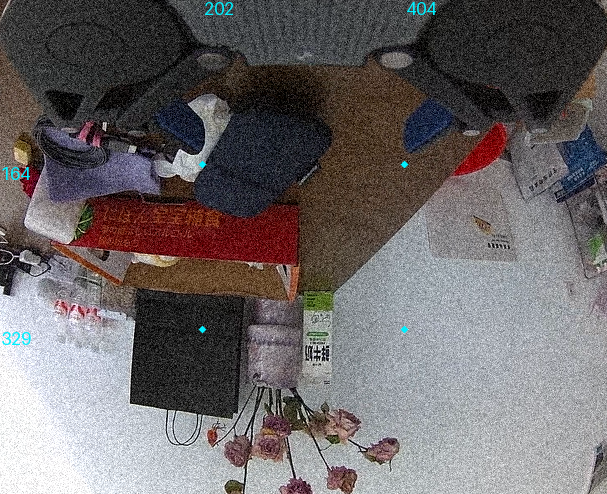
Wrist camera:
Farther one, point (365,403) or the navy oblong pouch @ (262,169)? Point (365,403) is the farther one.
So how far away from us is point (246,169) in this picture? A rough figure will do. Close to 0.23m.
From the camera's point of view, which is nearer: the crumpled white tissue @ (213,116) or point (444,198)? That would be the crumpled white tissue @ (213,116).
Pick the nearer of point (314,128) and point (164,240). Looks like point (314,128).
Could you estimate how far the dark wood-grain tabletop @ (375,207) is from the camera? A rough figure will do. 0.37m, roughly.
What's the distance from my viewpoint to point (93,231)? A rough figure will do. Roughly 0.32m from the viewpoint.
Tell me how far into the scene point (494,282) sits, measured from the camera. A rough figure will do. Point (494,282) sits about 0.99m away.
